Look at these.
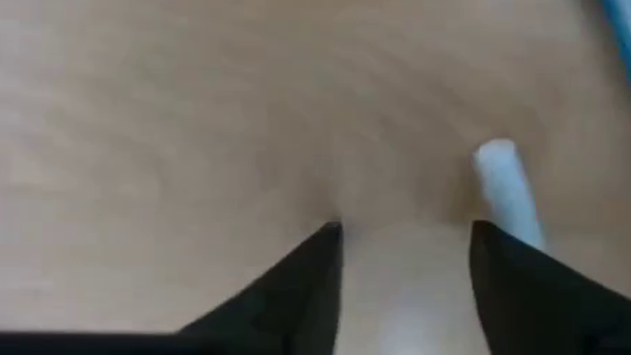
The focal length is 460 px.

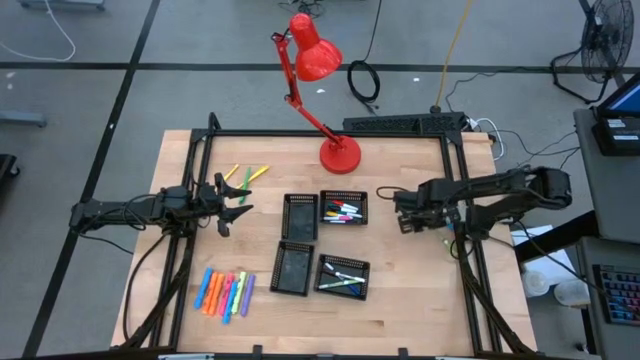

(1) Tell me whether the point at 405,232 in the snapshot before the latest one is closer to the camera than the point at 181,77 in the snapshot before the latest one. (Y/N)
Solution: N
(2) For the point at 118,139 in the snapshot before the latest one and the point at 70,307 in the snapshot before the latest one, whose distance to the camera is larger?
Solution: the point at 70,307 in the snapshot before the latest one
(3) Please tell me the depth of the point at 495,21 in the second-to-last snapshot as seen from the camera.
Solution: 9.7cm
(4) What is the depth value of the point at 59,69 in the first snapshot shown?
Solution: 9.5cm
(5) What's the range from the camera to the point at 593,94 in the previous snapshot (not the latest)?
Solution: 10.8cm
